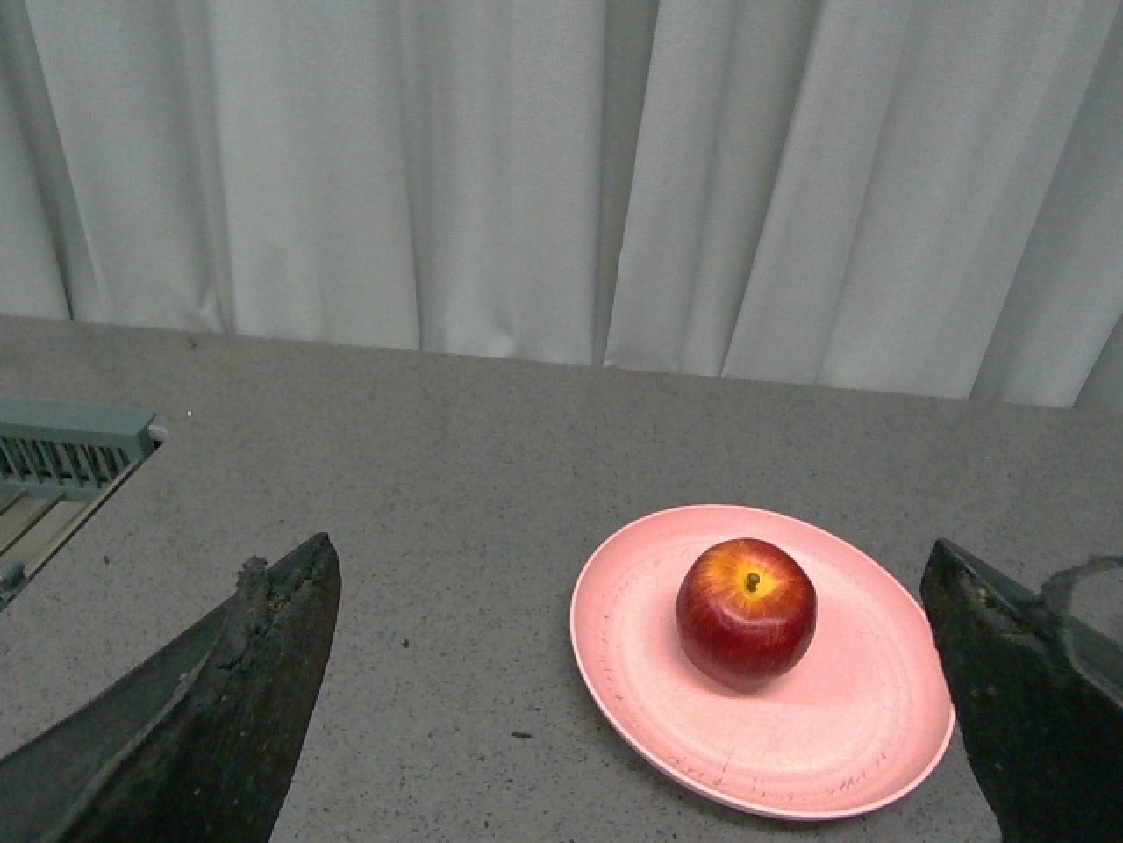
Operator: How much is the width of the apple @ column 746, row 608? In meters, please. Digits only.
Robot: 0.075
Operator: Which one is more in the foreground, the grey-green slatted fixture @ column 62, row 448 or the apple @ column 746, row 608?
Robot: apple
